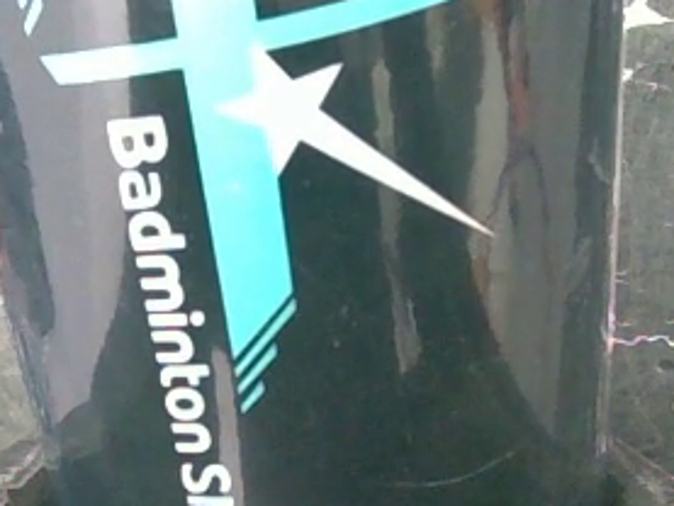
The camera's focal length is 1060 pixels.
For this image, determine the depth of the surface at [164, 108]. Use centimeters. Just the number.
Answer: 7.9
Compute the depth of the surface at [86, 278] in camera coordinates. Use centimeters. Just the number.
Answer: 8.9
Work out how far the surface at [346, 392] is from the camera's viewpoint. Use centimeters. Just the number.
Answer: 9.0
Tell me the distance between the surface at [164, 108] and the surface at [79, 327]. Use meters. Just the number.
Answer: 0.024
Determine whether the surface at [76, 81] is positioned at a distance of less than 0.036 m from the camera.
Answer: no
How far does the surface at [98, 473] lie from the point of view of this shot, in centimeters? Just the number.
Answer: 10.1
